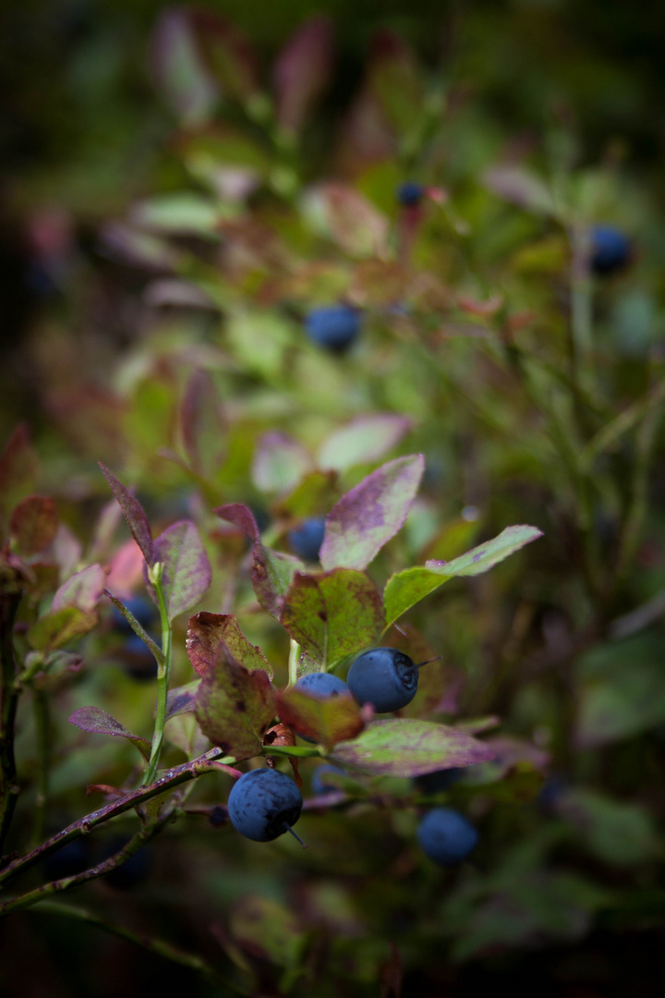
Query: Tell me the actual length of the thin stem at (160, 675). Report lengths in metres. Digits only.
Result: 0.02
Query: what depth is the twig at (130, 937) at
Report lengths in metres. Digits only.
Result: 0.12
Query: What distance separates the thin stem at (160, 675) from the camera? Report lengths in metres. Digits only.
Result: 0.10
